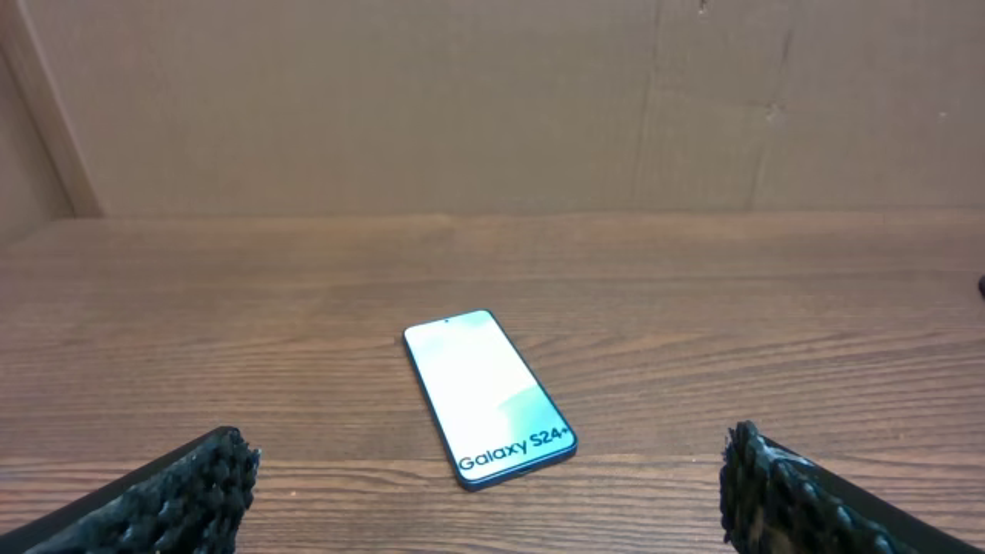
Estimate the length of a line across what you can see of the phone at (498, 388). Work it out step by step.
True span: about 7.4 cm
Opposite edges: (433, 414), (534, 375)
Apparent span = sqrt((534 - 433)^2 + (414 - 375)^2) = 108 px
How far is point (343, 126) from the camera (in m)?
0.578
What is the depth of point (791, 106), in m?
0.566
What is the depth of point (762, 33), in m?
0.529
